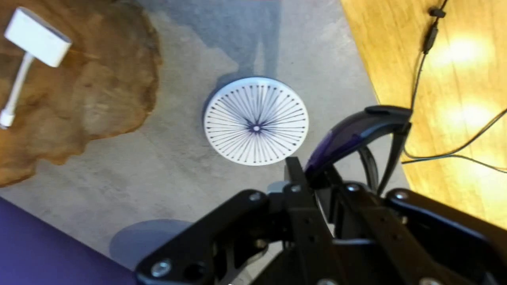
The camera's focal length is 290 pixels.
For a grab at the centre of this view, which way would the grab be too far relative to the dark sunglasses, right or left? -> left
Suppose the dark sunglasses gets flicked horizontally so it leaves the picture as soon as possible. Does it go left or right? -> right
